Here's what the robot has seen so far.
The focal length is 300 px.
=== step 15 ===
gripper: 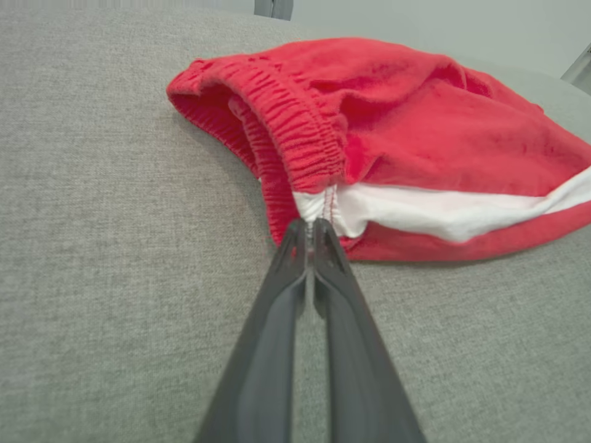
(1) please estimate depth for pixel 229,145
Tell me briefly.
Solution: The camera is 15.3 cm from pixel 229,145.
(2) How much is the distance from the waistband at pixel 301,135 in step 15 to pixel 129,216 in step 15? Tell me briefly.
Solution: That's roughly 7.8 cm.
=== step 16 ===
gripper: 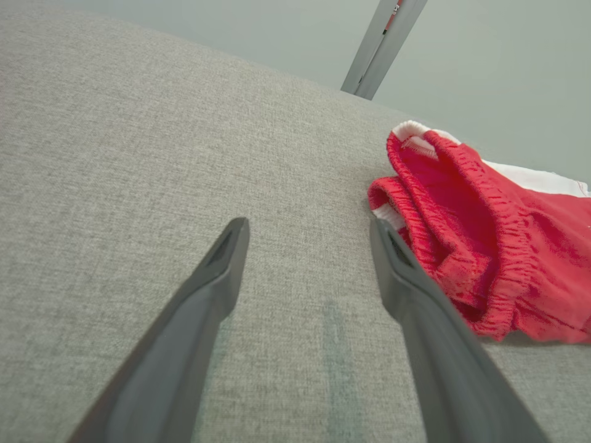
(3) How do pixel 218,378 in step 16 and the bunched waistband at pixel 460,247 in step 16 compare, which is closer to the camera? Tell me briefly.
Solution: Pixel 218,378 in step 16 is nearer the lens.
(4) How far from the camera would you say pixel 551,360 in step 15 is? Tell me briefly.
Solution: Roughly 13.5 cm from the viewpoint.
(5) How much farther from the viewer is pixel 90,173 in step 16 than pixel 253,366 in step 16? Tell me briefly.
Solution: Around 2.7 cm deeper.
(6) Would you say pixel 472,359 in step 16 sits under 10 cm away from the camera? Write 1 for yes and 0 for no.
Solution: 1
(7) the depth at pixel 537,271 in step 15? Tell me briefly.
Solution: Approximately 16.1 cm.
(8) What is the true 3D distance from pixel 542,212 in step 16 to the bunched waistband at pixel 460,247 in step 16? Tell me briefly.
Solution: Looks like 7.1 cm.
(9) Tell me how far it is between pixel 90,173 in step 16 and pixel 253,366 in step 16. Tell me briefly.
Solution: About 11.3 cm.
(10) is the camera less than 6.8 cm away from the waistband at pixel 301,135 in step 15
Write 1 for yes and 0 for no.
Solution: 0
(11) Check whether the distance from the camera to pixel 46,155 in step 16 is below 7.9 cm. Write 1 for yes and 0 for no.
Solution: 0
